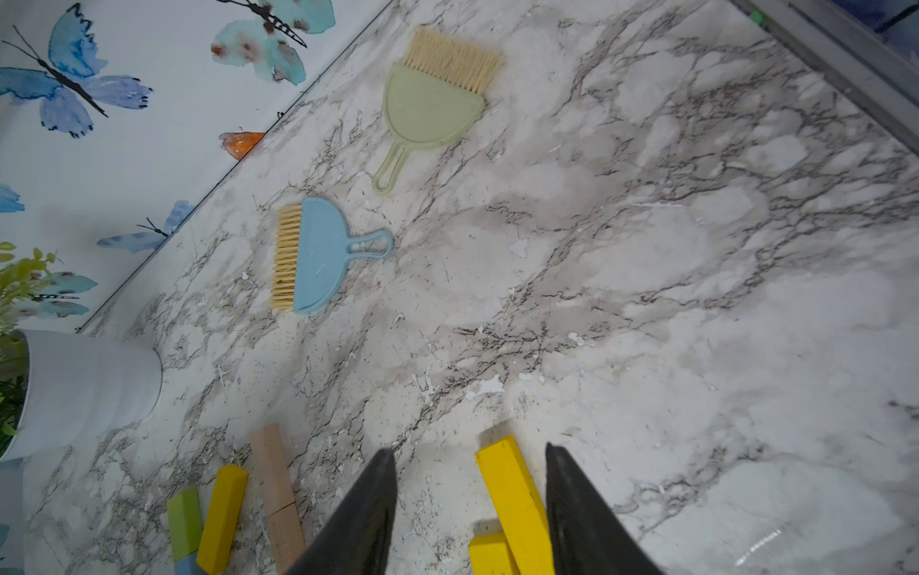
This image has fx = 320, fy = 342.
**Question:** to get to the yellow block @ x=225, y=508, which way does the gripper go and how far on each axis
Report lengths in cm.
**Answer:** 24.3 cm to the left / 24.8 cm down / 13.4 cm forward

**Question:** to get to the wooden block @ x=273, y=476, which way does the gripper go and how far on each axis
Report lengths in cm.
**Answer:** 18.5 cm to the left / 20.6 cm down / 13.8 cm forward

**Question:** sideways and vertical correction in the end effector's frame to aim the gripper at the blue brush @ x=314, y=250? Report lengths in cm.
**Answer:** 16.2 cm to the left / 3.6 cm down

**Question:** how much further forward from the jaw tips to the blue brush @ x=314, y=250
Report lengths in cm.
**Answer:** 26.3 cm

